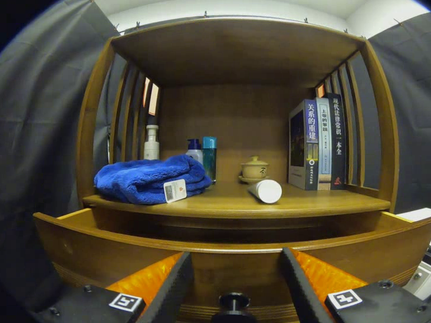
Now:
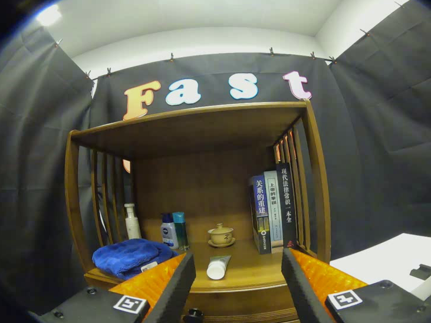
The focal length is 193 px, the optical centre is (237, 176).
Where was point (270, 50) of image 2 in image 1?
[305, 20]
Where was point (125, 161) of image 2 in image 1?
[155, 86]
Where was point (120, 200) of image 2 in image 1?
[143, 121]
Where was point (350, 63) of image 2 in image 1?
[382, 44]
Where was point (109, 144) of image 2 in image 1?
[151, 52]
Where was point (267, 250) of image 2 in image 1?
[313, 186]
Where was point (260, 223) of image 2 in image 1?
[309, 150]
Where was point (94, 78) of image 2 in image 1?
[121, 31]
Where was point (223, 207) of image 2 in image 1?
[257, 142]
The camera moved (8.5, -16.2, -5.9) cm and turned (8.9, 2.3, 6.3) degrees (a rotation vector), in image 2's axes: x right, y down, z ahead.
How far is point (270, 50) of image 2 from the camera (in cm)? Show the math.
In image 1: (305, 20)
Lens distortion: too large to triangulate
Depth ≈ 133.7 cm
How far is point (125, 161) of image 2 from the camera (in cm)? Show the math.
In image 1: (155, 86)
Lens distortion: too large to triangulate
Depth ≈ 64.7 cm
